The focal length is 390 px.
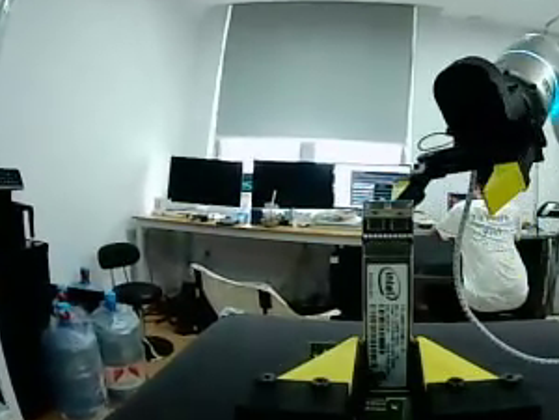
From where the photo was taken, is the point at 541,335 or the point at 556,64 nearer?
the point at 556,64

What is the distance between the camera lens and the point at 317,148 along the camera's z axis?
312.0cm

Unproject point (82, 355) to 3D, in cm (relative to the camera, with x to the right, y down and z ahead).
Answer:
(-85.6, 58.7, 141.6)

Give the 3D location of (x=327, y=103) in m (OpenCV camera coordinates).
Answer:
(0.364, -0.855, 3.074)

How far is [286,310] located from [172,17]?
8.593 feet

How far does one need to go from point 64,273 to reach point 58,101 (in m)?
0.94

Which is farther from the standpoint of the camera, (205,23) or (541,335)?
(205,23)

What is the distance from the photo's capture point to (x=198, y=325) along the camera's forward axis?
8.657ft

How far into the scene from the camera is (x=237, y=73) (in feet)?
10.86

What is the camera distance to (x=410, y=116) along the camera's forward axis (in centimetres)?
288.9

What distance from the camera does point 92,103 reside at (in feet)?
7.31

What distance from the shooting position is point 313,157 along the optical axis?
10.252ft

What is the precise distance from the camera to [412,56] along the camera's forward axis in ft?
9.34

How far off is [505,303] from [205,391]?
1.88m

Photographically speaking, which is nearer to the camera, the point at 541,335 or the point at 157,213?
the point at 541,335

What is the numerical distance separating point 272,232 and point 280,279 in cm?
88.9

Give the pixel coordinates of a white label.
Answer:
(388, 292)

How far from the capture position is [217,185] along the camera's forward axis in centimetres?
305.3
